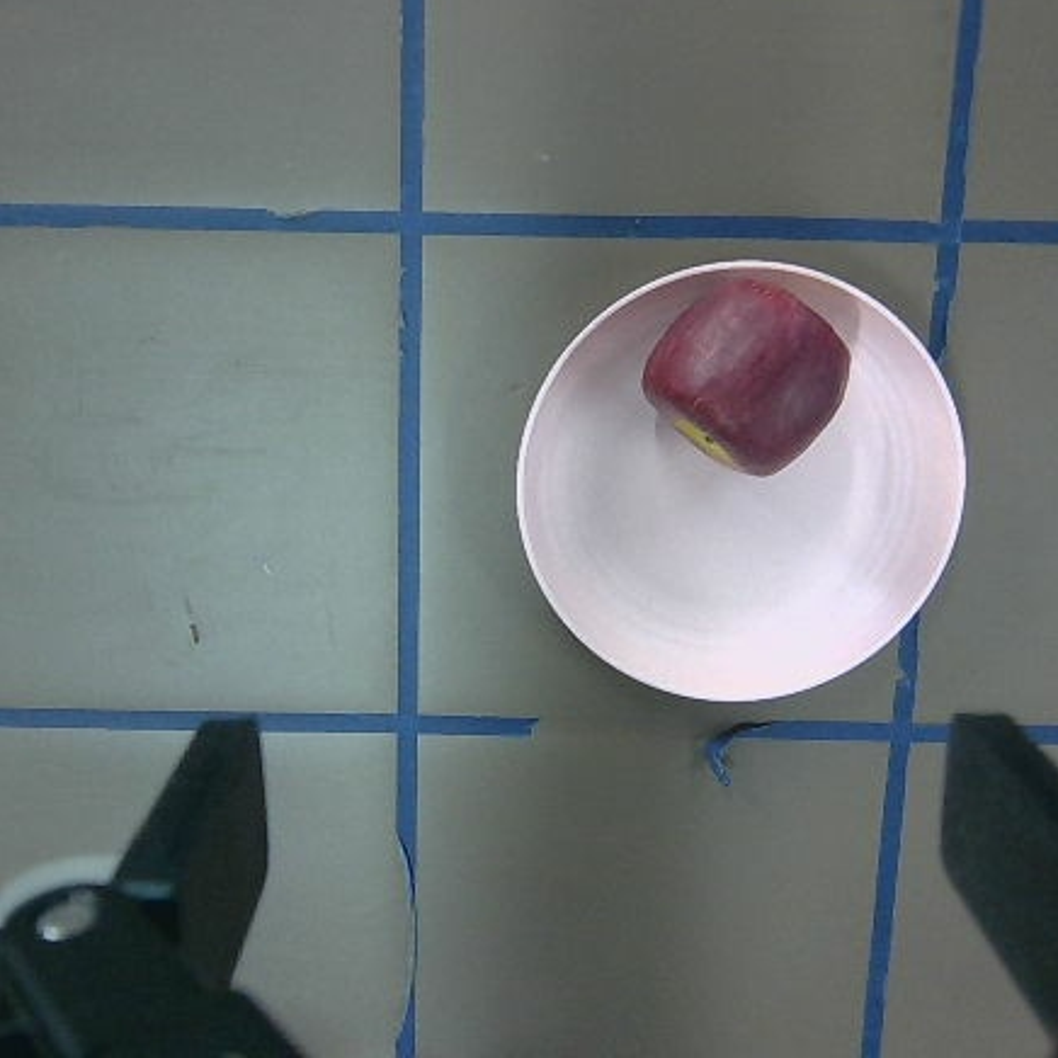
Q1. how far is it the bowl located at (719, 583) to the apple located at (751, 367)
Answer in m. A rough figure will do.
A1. 0.13 m

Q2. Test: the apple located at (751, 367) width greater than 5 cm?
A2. yes

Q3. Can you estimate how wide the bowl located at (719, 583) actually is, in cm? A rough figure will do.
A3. 19 cm

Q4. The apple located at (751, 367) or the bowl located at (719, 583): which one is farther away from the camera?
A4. the bowl

